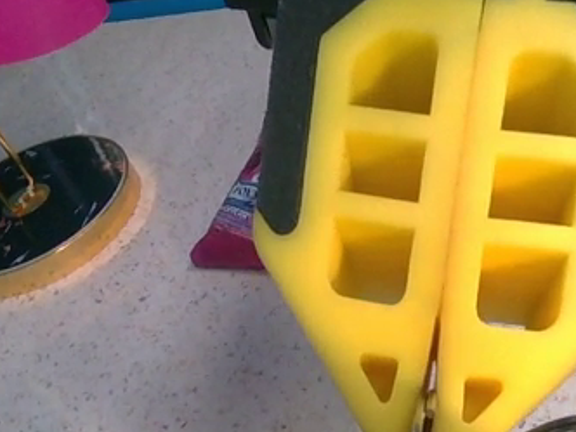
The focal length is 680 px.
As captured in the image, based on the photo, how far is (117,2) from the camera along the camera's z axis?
84.6 cm

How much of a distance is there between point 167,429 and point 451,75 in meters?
0.300

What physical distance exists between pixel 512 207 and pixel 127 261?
0.393m

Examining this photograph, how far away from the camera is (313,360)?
34.8cm

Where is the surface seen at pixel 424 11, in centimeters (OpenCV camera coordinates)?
(1.7, -2.5, 8.4)

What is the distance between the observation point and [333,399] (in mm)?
325

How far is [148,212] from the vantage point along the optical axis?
1.610 feet

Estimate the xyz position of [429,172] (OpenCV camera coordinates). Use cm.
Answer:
(1.8, -0.5, 8.3)

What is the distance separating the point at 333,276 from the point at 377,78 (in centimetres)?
2.7

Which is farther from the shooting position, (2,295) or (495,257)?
(2,295)

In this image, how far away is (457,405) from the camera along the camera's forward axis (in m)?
0.080

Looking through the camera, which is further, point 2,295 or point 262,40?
point 2,295

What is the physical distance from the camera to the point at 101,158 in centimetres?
52.4

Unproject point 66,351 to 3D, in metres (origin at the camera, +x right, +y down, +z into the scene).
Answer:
(-0.130, 0.081, 0.409)

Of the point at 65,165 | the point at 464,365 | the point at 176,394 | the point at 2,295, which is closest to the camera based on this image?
the point at 464,365

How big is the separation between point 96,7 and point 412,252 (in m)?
0.339

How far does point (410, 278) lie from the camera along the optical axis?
83mm

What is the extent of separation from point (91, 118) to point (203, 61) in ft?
0.371

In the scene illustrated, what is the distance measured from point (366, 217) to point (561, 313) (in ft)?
0.087

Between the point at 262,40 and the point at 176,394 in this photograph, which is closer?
the point at 262,40

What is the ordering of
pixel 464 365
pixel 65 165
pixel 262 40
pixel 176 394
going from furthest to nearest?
pixel 65 165 → pixel 176 394 → pixel 262 40 → pixel 464 365

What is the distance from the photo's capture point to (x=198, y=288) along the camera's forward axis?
415 mm

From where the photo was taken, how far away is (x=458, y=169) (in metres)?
0.083
